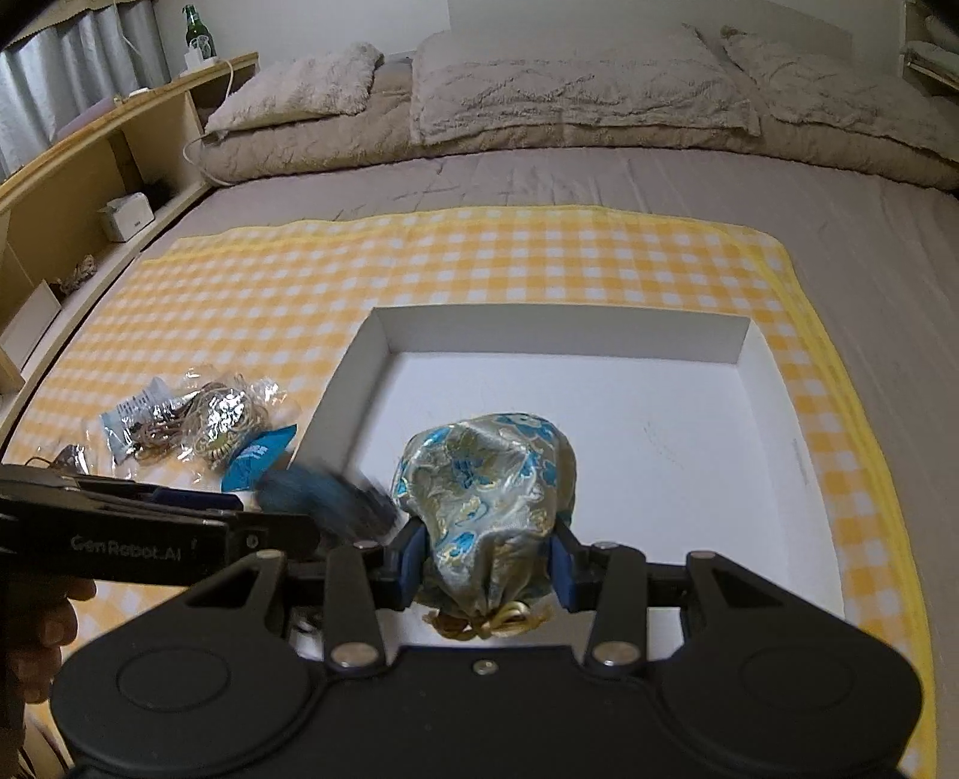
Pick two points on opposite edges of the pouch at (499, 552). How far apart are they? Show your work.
Physical size ≈ 6.3 cm
Edge pixels: (471, 419), (517, 634)
Size in pixels = √((517 - 471)² + (634 - 419)²) = 220 px
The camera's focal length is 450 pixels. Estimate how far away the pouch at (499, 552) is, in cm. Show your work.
Depth = focal length × physical size / size in pixels = 450 × 6.3 / 220 = 12.9 cm
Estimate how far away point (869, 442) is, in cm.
26.6
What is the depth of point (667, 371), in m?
0.334
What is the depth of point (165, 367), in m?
0.414
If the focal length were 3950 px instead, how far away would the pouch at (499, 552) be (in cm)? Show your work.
Depth = focal length × physical size / size in pixels = 3950 × 6.3 / 220 = 113.1 cm
